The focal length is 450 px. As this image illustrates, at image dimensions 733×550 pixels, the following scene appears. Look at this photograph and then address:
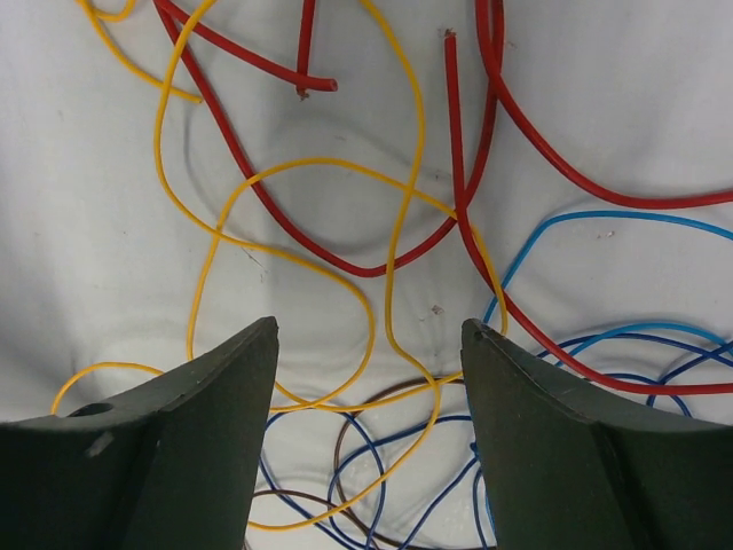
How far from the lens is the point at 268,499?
21.9 cm

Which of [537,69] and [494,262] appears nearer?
[537,69]

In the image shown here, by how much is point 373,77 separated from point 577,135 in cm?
6.3

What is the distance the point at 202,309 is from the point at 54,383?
0.311 feet

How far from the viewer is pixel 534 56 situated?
125mm

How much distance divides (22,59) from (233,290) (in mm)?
102

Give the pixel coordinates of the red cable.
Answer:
(370, 274)

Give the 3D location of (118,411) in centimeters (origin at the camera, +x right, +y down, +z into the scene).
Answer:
(-4.2, 2.2, 7.4)

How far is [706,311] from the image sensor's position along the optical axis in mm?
147

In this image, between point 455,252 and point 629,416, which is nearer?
point 629,416

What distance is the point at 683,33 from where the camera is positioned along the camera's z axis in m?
0.118

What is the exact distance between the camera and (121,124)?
0.495 ft

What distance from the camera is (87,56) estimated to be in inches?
5.63

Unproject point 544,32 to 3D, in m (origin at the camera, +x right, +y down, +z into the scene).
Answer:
(0.048, -0.067, 0.122)

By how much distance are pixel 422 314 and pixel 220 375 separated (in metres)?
0.086

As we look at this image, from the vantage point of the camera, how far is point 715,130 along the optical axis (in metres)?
0.125

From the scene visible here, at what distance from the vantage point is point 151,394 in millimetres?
84

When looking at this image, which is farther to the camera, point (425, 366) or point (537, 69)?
point (425, 366)
